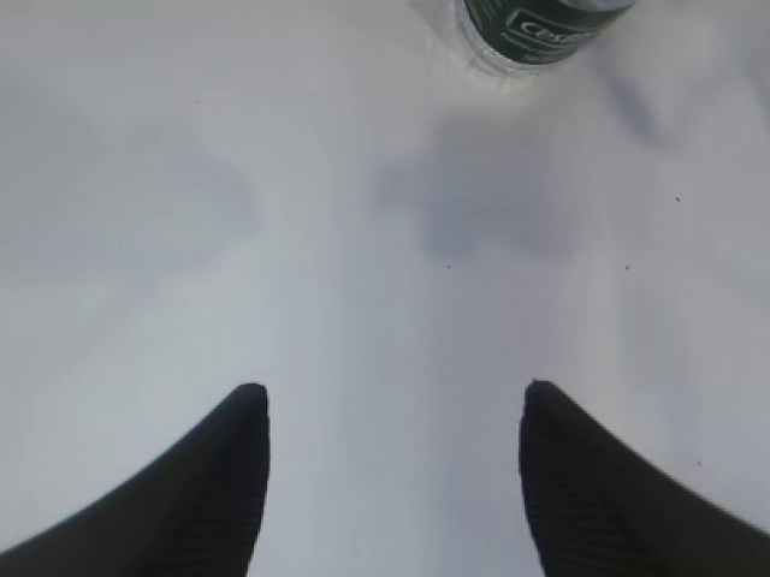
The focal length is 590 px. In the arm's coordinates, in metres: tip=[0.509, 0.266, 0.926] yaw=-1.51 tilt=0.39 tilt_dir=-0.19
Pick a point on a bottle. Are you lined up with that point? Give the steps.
Bottle: at (517, 36)
Going straight down, the gripper lands at: (357, 342)
Error right in the picture ≈ 0.055 m
Error up in the picture ≈ 0.120 m
Picture right, in the arm's axes = (cos(yaw), sin(yaw)) = (cos(-1.51), sin(-1.51)) = (0.061, -0.998)
Picture up, in the arm's axes = (-sin(yaw), cos(yaw)) = (0.998, 0.061)
Move = error right × picture right + error up × picture up = 0.055 × (0.061, -0.998) + 0.120 × (0.998, 0.061) = (0.123, -0.048) m
Goal = tip + move = (0.509, 0.266) + (0.123, -0.048) = (0.632, 0.218) m
Distance to move = √(0.123² + (-0.048)²) = 0.132 m
Lined up (within 0.02 m)? 0.132 ≥ 0.02, so no
